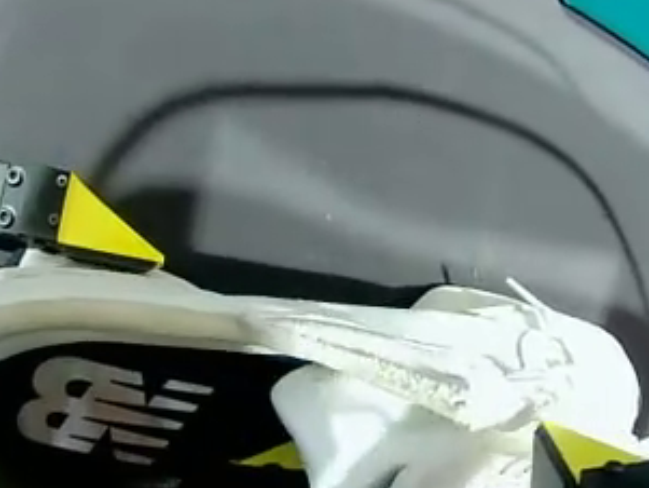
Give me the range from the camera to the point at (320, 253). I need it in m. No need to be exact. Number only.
0.19

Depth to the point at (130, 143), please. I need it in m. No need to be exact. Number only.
0.17

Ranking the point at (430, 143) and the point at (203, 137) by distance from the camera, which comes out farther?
point at (430, 143)

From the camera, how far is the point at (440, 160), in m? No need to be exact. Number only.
0.21

